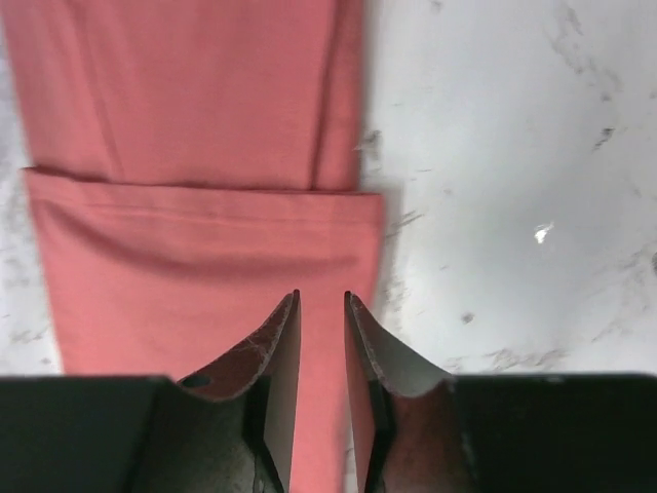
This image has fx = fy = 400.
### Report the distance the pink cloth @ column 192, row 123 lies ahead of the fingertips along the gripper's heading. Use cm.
12.4

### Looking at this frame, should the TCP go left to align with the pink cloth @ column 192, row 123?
yep

